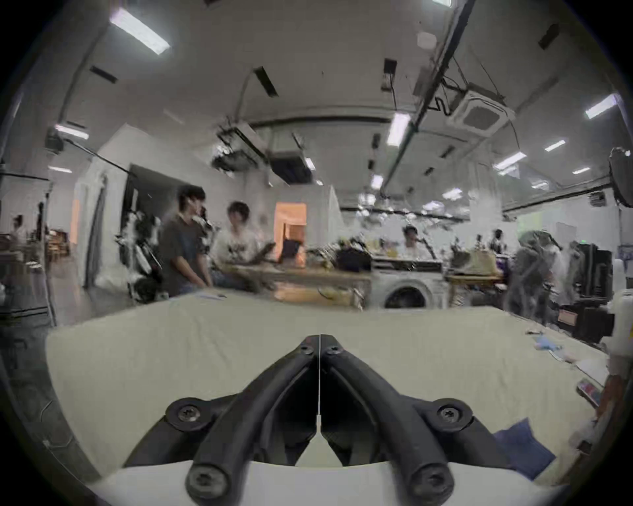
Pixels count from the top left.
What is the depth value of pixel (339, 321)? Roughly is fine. 80 centimetres
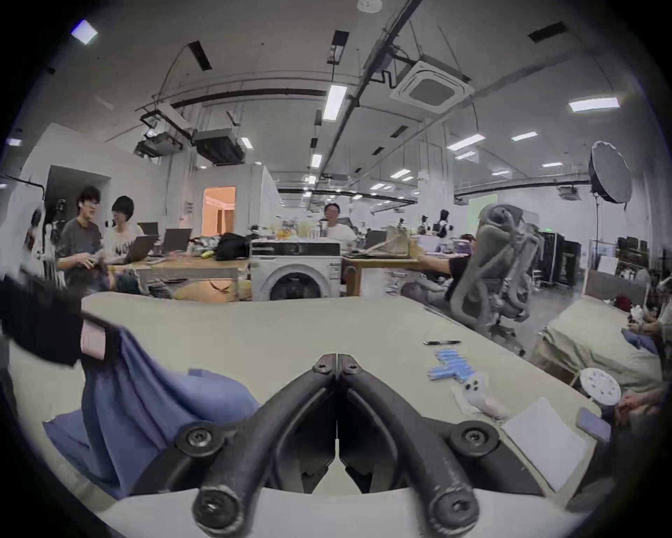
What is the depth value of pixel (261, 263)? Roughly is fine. 119 centimetres
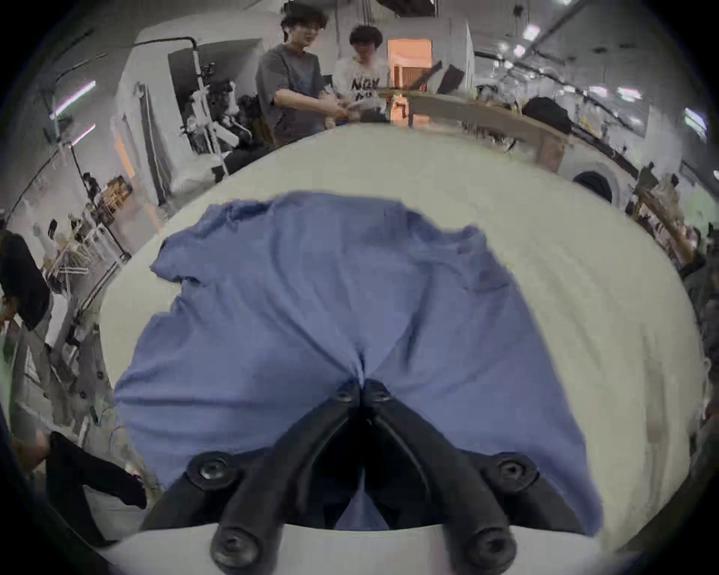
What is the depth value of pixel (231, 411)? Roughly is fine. 12 centimetres
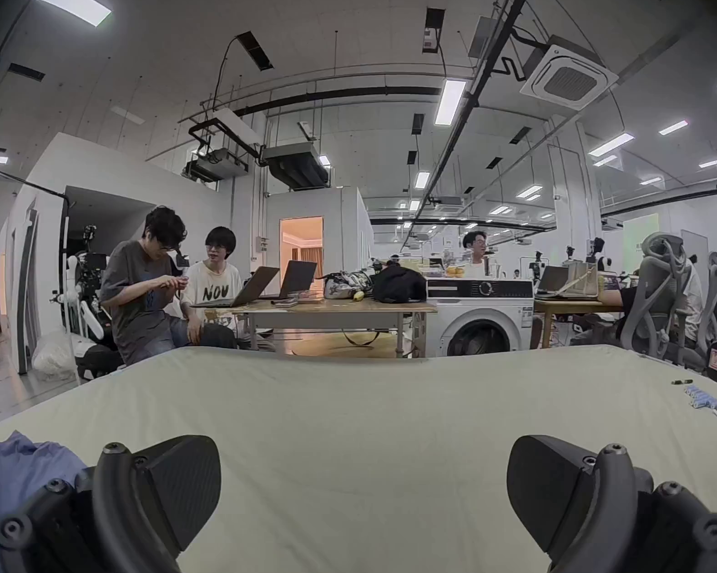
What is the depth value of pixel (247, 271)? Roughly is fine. 564 centimetres
